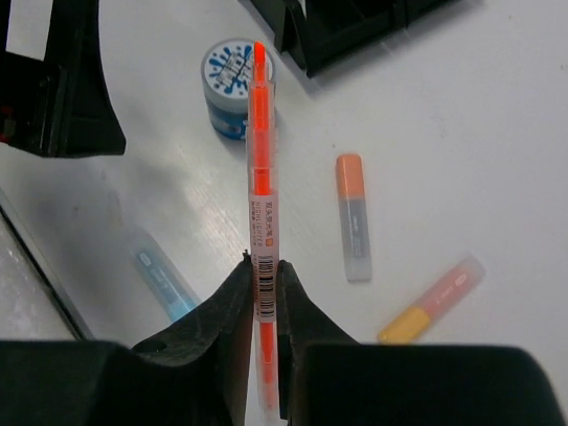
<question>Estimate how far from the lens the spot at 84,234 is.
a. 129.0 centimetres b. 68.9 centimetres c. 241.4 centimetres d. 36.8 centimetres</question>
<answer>d.</answer>
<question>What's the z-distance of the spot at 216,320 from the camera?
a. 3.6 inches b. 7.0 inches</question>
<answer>a.</answer>
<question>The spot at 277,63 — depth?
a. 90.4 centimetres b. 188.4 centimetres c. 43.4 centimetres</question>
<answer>c.</answer>
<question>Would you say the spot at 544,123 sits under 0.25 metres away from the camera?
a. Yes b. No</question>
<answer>b.</answer>
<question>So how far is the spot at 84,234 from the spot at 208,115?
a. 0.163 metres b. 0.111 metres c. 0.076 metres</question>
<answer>a.</answer>
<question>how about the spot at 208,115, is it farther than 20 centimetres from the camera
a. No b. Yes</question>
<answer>b.</answer>
